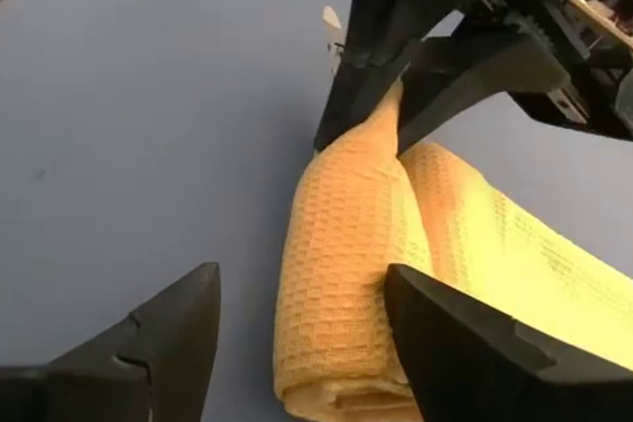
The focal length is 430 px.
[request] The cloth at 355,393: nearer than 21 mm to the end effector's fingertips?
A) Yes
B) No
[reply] B) No
